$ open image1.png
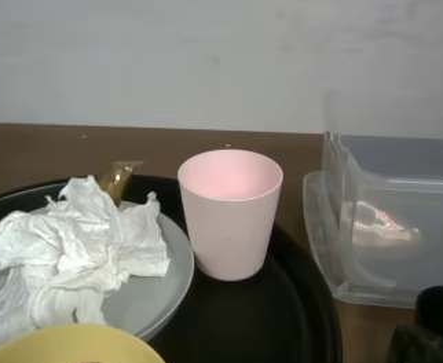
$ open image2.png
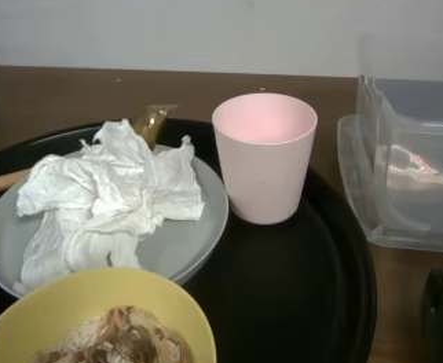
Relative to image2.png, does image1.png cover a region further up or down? Up.
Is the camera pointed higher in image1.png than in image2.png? Yes.
